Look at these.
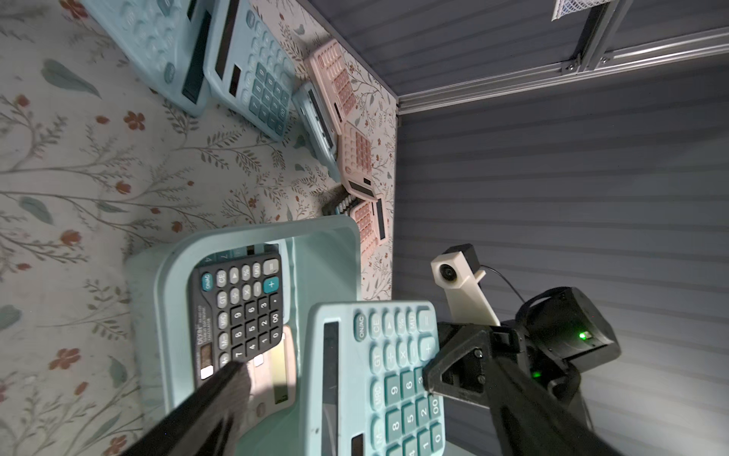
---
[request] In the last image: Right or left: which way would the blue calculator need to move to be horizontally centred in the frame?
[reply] right
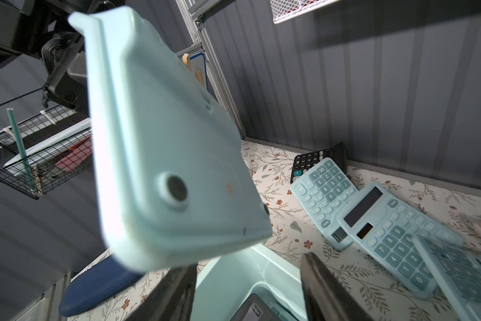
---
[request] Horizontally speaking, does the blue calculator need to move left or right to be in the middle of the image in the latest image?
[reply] left
